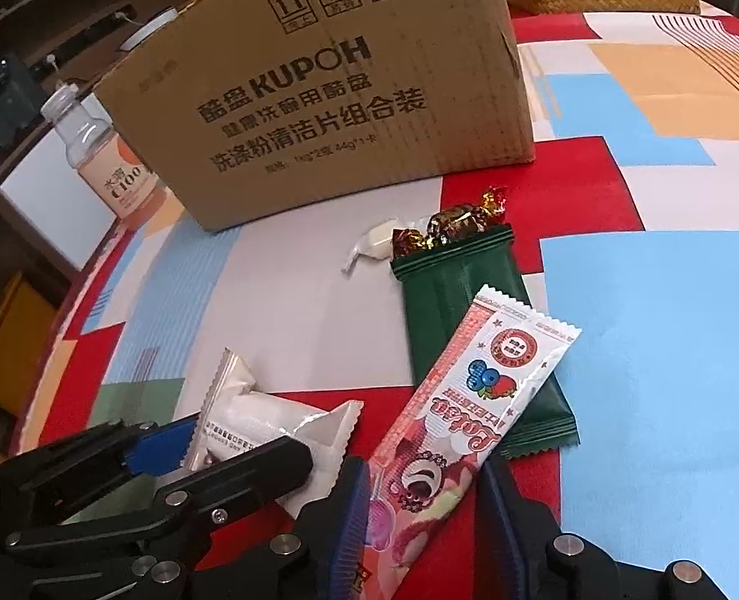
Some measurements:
Which is farther away in this picture, the surface at 327,238 or the surface at 483,54?
A: the surface at 327,238
B: the surface at 483,54
-> A: the surface at 327,238
Please report the distance between the lens and the surface at 277,456.
A: 61 mm
B: 121 mm
C: 30 mm
D: 243 mm
-> B: 121 mm
Which is the more faraway one, the surface at 682,572 or the surface at 605,372?
A: the surface at 682,572
B: the surface at 605,372
-> B: the surface at 605,372
From where this photo was taken, how far away is the surface at 259,471?
A: 117 mm
B: 14 mm
C: 58 mm
D: 29 mm
-> A: 117 mm
Given 71 mm, is the surface at 463,27 nearer the camera than that?
A: Yes
B: No
-> B: No
how far the surface at 463,27 from the surface at 327,238
A: 68 mm
B: 133 mm
-> B: 133 mm
